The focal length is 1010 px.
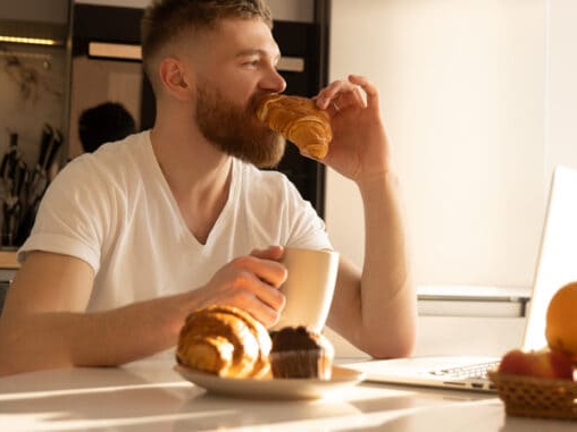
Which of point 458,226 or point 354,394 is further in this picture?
point 458,226

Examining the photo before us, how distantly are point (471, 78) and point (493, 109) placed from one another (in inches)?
4.9

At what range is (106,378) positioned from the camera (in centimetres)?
118

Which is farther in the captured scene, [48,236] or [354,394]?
[48,236]

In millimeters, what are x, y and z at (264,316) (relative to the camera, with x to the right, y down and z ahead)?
(-27, 111, 1111)

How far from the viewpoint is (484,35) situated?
328 cm

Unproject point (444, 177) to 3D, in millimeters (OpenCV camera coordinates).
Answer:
(502, -124, 3239)

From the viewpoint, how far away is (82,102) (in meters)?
2.97

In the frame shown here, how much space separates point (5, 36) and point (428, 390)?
2.84 meters

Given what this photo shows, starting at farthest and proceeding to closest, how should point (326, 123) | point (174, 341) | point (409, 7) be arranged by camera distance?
1. point (409, 7)
2. point (326, 123)
3. point (174, 341)

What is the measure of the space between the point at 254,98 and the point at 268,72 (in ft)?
0.22

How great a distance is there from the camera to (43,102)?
363 cm

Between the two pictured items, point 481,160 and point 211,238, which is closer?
point 211,238

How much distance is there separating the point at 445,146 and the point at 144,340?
2.13 metres

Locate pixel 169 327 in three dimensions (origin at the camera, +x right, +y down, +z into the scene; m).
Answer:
(-0.15, 0.14, 1.24)

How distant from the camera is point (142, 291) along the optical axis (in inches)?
66.0

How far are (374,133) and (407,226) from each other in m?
0.18

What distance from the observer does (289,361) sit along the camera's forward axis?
0.98 meters

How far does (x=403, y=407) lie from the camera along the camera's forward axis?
1.00 meters

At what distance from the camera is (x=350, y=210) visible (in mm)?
3099

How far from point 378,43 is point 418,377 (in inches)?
82.9

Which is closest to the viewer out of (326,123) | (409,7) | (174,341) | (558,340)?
(558,340)

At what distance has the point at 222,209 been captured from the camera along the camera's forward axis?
5.94 ft
